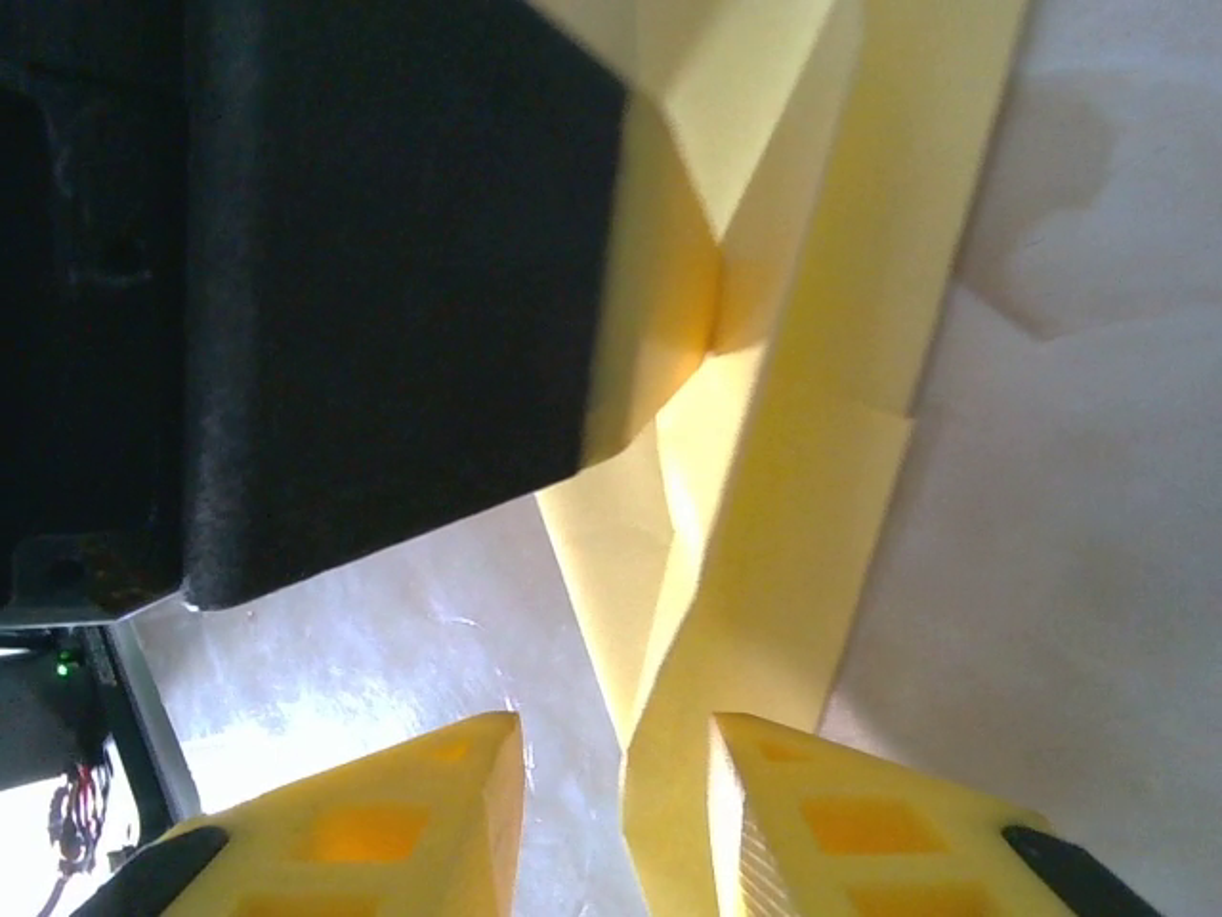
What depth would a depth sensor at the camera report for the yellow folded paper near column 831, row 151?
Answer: 10.5 centimeters
